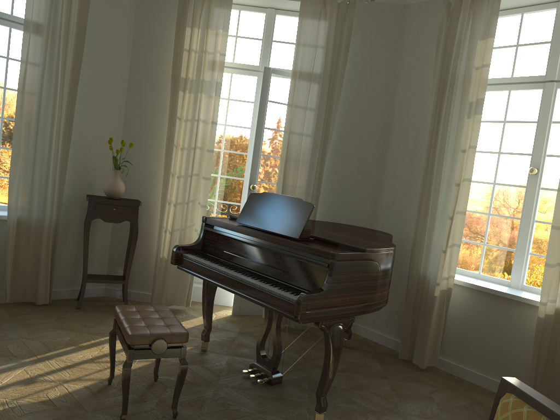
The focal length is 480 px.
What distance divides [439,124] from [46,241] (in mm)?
3902

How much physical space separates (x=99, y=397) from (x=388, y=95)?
385 centimetres

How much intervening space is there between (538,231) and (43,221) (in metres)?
4.54

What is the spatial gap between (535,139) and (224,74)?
3244 millimetres

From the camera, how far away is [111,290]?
5.34m

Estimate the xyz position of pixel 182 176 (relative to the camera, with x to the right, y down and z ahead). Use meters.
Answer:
(-1.02, -0.34, 5.05)

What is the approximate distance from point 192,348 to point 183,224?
1.42 metres

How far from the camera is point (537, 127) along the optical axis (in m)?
4.28

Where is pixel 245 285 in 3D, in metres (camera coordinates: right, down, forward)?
(-0.23, 0.51, 3.27)

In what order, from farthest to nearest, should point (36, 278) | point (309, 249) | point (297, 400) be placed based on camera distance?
point (36, 278)
point (297, 400)
point (309, 249)

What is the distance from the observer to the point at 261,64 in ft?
17.7

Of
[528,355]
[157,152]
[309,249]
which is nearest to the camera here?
[309,249]

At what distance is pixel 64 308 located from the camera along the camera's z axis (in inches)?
188

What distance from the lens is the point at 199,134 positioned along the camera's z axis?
5051mm

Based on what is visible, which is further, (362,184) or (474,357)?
(362,184)

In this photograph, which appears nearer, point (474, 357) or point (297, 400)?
point (297, 400)

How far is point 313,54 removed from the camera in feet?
16.1

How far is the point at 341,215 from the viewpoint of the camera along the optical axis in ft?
17.0

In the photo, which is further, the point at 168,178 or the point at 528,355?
the point at 168,178

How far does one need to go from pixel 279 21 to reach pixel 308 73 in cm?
89

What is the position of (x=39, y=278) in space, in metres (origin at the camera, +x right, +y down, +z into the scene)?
(-2.32, 0.66, 4.68)

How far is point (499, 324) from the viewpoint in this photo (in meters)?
4.14

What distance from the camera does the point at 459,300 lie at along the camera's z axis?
4.41m
